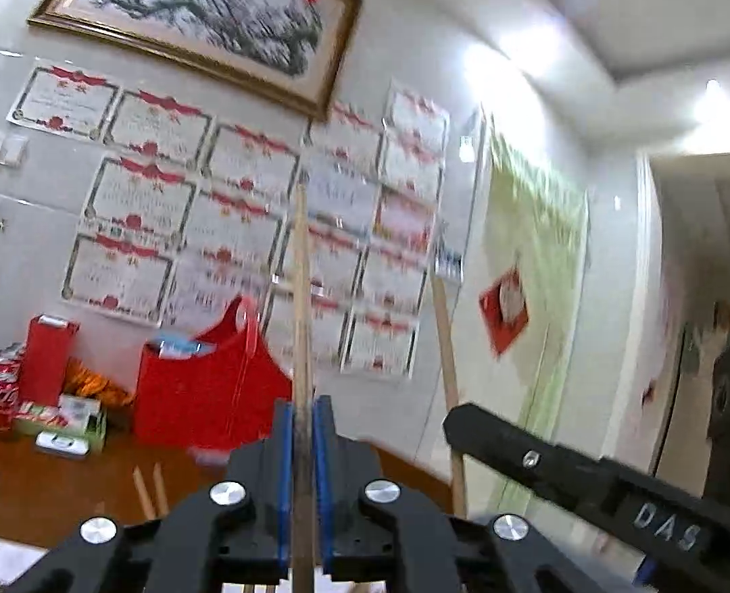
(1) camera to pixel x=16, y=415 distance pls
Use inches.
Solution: 21.7 inches
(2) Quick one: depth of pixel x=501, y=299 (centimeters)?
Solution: 184.3 centimeters
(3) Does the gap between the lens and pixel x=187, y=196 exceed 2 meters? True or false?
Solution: false
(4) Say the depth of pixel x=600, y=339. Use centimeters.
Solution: 198.5 centimeters
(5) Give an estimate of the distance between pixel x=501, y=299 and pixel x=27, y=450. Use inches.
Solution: 71.5 inches
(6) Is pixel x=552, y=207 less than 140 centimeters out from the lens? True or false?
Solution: false
